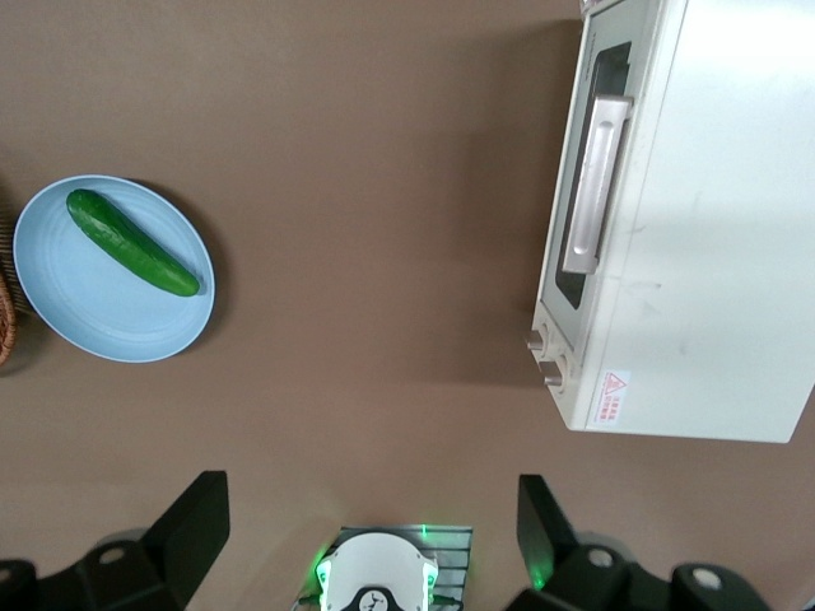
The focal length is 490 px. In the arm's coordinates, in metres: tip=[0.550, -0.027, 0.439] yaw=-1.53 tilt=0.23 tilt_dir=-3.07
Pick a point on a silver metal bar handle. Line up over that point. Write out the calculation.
Silver metal bar handle: pixel (595, 186)
Spot straight below the gripper: (402, 217)
Offset right in the image ≈ 0.150 m
Offset up in the image ≈ 0.055 m
Image right, in the arm's axes = (cos(yaw), sin(yaw)) = (cos(-1.53), sin(-1.53)) = (0.041, -0.999)
Image up, in the arm's axes = (-sin(yaw), cos(yaw)) = (0.999, 0.041)
Move = offset right · image right + offset up · image up = 0.150 · (0.041, -0.999) + 0.055 · (0.999, 0.041) = (0.061, -0.148) m
Target = tip + move = (0.550, -0.027) + (0.061, -0.148) = (0.611, -0.175) m
Length of the move = √(0.061² + (-0.148)²) = 0.160 m
Lined up already (within 0.02 m)? 0.160 ≥ 0.02, so no
